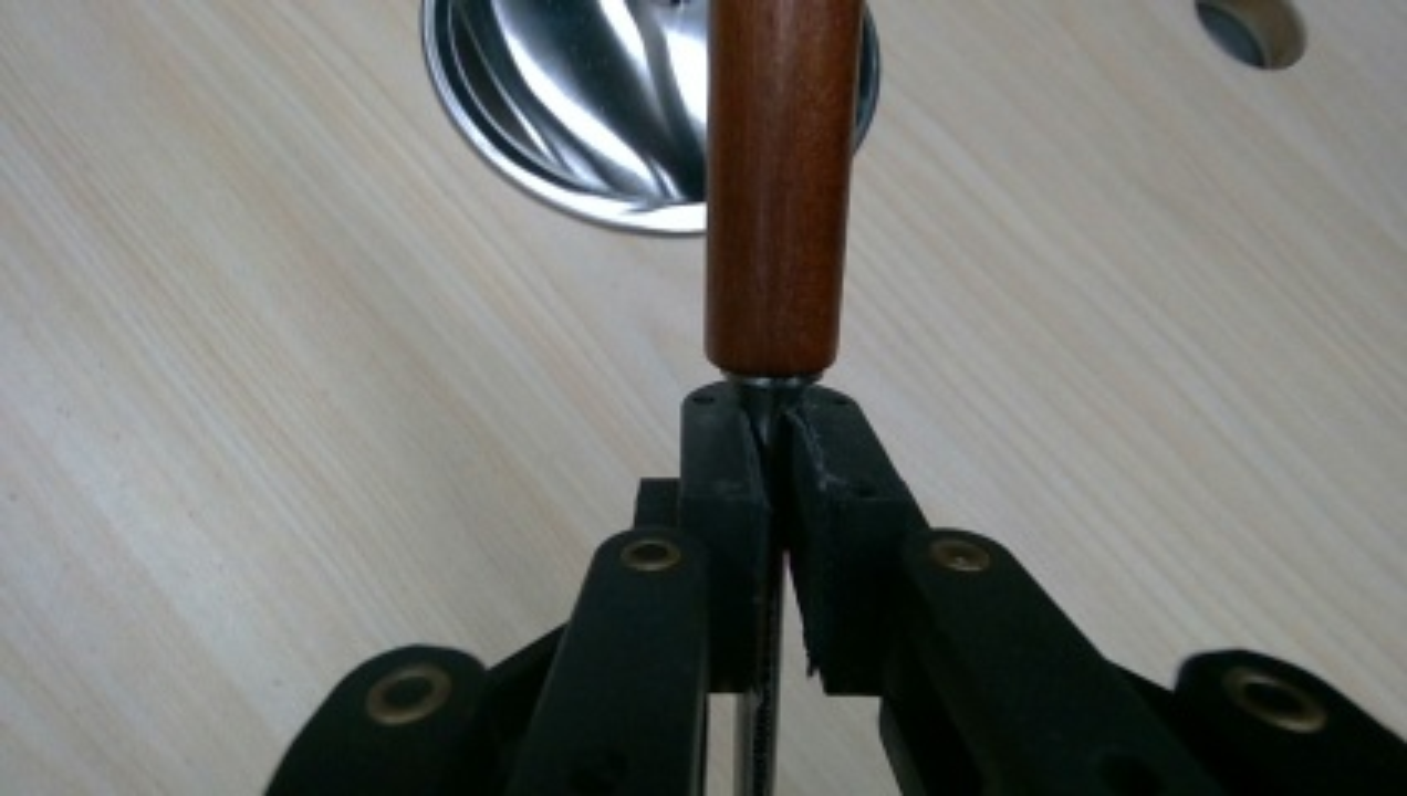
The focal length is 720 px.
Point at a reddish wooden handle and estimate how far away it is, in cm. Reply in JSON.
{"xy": [784, 41], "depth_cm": 7.9}
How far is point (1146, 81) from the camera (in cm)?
26.9
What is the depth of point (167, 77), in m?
0.20
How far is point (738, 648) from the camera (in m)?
0.08
